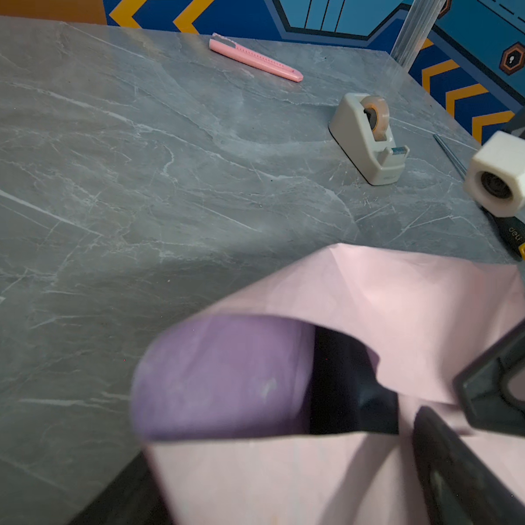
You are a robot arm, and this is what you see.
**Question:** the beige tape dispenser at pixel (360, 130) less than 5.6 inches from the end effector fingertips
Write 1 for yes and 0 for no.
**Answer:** 0

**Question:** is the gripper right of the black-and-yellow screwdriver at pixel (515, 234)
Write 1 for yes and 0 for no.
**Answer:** 0

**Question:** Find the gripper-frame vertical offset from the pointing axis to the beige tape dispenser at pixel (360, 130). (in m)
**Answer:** 0.06 up

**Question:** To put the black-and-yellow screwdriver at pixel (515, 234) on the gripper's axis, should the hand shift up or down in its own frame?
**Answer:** down

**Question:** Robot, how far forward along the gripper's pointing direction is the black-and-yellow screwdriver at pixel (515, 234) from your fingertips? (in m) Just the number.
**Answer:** 0.29

